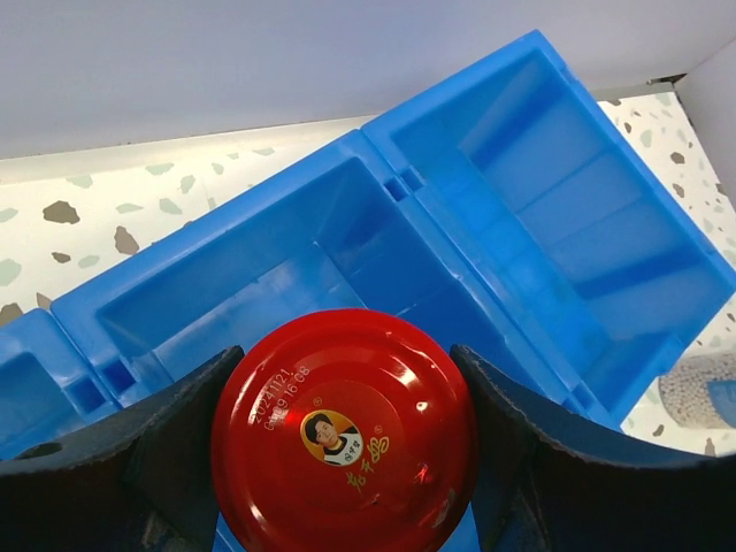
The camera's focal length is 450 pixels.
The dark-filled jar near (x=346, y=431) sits 104 mm from the camera.
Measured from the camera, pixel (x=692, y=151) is 472 mm away.
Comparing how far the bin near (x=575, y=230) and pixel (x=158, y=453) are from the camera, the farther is the bin near (x=575, y=230).
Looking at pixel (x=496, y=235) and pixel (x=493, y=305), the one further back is pixel (x=496, y=235).
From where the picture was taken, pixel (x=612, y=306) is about 346 mm away.
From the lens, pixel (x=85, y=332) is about 161 mm away.
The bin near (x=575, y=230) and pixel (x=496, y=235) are 59 mm apart.
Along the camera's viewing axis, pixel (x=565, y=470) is 61 mm out.
